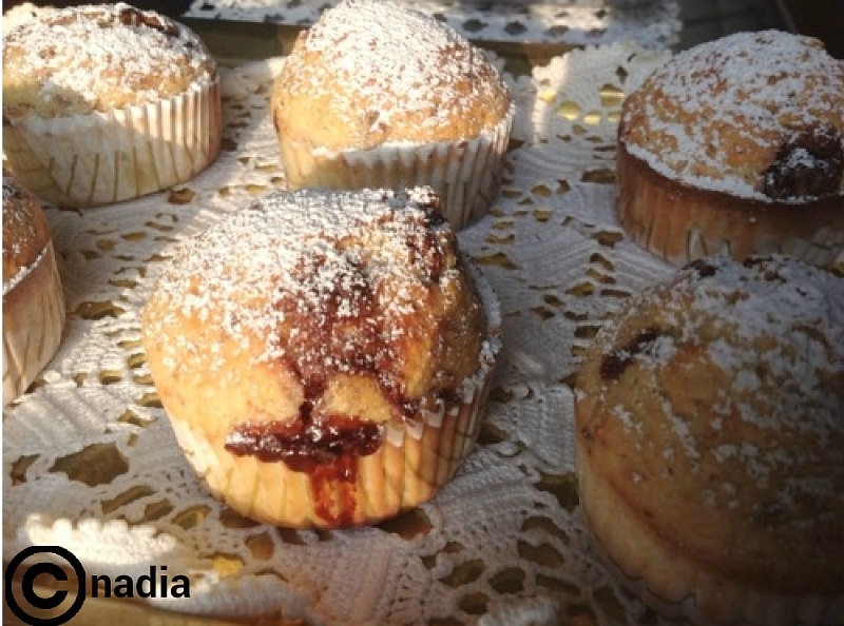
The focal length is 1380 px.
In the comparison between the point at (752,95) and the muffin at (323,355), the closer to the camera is the muffin at (323,355).
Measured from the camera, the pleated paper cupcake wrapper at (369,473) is 28.2 centimetres away.
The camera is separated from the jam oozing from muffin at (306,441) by 27.7 centimetres.
